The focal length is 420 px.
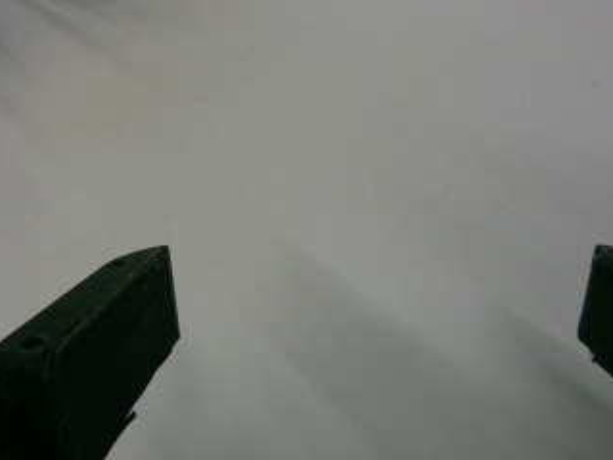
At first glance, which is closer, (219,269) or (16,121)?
(219,269)

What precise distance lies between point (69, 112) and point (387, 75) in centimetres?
16.7

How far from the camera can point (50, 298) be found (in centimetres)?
15.6

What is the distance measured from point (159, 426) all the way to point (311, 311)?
53mm

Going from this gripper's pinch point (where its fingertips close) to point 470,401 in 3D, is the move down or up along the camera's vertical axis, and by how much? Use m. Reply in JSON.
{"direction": "down", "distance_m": 0.038}

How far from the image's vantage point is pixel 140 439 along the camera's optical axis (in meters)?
0.119

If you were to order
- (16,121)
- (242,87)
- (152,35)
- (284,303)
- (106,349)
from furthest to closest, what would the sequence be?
(152,35)
(16,121)
(242,87)
(284,303)
(106,349)

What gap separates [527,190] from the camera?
0.446 feet

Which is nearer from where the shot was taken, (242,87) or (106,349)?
(106,349)

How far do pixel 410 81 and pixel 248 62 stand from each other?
0.290ft

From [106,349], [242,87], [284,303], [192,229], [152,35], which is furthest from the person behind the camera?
[152,35]

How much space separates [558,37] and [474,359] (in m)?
0.155

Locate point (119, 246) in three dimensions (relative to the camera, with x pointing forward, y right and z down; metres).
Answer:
(0.164, -0.071, 0.006)

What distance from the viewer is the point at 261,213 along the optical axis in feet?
0.515

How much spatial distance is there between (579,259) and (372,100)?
0.105 metres

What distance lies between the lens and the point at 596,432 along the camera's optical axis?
93 mm

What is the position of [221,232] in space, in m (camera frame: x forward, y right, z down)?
(0.156, -0.031, 0.001)

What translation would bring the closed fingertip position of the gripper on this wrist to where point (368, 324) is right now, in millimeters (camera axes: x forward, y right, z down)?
(11, 1, 22)

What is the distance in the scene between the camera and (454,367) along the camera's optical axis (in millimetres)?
110

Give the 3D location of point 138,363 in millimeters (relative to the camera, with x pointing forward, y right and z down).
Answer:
(73, -28, 23)

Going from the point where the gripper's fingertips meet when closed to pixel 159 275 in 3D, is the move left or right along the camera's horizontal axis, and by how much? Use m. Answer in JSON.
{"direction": "left", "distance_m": 0.044}

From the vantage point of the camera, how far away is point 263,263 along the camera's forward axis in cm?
14.4

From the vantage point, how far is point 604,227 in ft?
0.400

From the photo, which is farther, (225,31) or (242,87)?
(225,31)

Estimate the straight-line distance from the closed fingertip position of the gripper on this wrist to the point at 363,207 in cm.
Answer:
3.9

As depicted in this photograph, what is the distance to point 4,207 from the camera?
0.632 ft

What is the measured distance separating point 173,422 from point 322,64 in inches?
6.54
